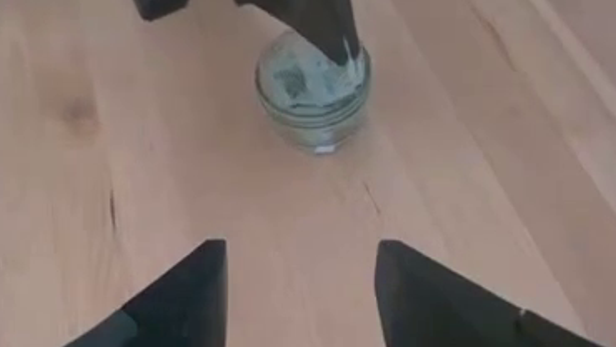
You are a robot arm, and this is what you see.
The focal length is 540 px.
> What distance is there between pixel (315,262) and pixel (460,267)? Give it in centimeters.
roughly 8.2 cm
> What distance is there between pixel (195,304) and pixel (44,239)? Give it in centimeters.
roughly 30.8 cm
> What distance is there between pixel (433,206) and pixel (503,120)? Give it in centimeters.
roughly 7.5 cm
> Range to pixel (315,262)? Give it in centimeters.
The depth is 32.3 cm.
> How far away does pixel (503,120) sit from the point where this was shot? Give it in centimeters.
About 35.8 cm from the camera.
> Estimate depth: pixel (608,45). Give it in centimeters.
Its depth is about 37.8 cm.
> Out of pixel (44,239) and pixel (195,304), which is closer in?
Going with pixel (195,304).
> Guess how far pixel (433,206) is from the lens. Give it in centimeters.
33.5 cm or so.
